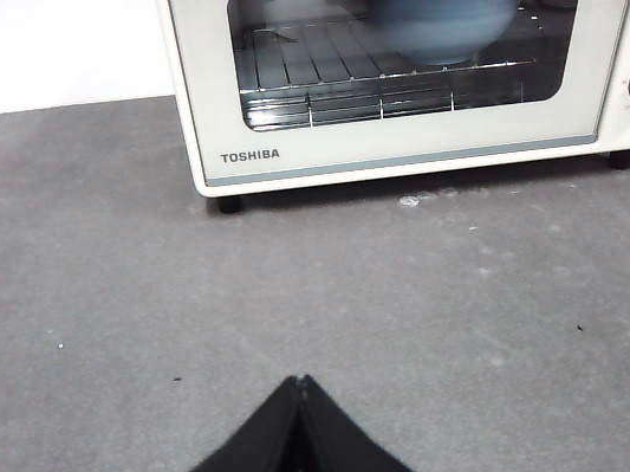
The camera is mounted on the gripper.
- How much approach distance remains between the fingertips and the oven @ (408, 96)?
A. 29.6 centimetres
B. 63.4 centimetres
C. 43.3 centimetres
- A
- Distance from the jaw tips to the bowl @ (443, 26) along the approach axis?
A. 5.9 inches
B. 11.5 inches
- B
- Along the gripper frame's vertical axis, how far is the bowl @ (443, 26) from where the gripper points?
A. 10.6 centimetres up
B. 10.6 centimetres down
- A
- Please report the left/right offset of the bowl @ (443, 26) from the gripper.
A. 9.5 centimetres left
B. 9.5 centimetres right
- B
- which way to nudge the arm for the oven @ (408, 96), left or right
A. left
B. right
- B
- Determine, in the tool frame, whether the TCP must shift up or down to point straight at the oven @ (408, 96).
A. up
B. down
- A
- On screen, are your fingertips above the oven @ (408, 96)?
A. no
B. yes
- A
